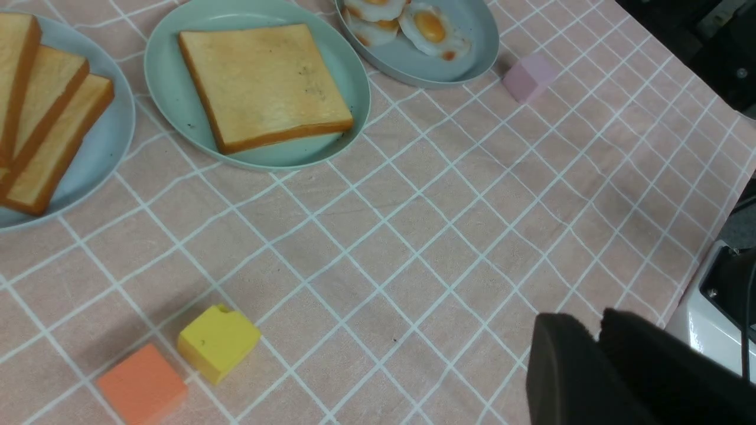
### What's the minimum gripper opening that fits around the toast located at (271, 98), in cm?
about 11.7 cm

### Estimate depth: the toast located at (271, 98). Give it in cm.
about 44.2 cm

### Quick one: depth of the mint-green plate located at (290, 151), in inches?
about 17.4 in

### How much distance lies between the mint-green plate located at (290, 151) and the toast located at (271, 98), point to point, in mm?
about 46 mm

